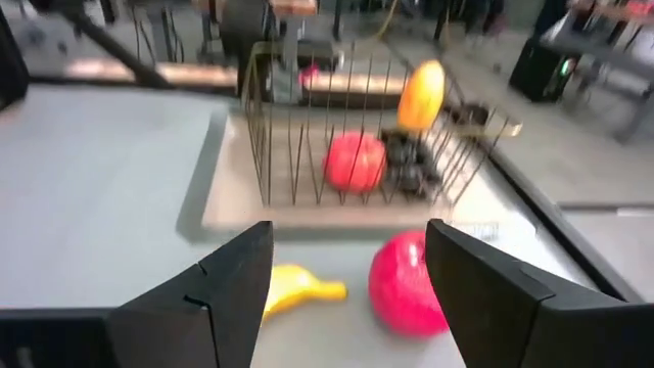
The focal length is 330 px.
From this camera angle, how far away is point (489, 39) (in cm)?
465.8

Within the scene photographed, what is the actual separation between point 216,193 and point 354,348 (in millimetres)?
227

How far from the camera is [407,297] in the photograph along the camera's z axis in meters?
0.245

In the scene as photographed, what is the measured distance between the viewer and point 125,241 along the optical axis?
31.9 cm

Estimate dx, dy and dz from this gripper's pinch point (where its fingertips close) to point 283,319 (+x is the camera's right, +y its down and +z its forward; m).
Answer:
(-0.045, 0.097, 0.166)

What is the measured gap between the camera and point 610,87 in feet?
9.473

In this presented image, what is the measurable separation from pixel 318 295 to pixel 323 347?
40mm

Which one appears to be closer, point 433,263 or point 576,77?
point 433,263

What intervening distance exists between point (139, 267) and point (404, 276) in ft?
0.764

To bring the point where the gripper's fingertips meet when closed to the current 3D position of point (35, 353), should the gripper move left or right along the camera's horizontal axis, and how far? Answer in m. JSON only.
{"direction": "left", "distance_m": 0.041}

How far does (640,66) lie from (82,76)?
3.391 m

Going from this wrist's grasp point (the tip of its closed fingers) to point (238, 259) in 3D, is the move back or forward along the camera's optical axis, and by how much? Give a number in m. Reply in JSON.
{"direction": "back", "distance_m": 0.032}

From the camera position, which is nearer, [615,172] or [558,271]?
[558,271]

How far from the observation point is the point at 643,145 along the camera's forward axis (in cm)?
251.4

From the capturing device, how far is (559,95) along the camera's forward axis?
293.5 cm

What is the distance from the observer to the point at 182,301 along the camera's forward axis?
5.9 centimetres

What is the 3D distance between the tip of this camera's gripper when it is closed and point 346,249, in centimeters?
23.8

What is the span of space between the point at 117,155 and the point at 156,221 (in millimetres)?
141

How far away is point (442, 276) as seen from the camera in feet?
0.303

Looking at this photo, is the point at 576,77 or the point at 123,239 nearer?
the point at 123,239

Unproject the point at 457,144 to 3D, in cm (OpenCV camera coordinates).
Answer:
(21.4, -5.8, 53.7)

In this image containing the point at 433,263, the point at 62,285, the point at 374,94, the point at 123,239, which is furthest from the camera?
the point at 374,94

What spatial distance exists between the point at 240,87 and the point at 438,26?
4529mm

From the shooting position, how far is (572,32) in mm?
3002

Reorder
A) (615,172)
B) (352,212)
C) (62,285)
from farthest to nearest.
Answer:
(615,172)
(352,212)
(62,285)

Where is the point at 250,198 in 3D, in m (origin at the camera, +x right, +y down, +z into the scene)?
(-0.086, 0.021, 0.385)

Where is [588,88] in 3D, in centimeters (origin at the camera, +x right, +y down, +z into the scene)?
(248.3, -86.6, 309.6)
